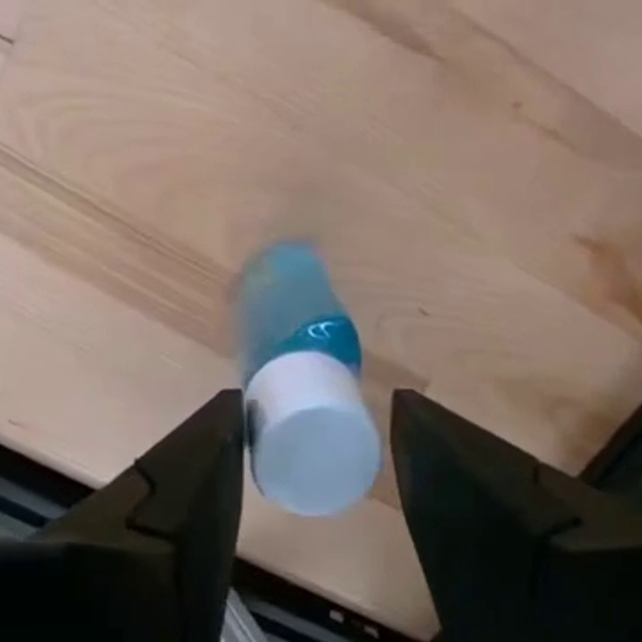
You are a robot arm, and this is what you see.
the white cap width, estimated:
0.02 m
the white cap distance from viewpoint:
0.09 m
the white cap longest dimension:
0.03 m
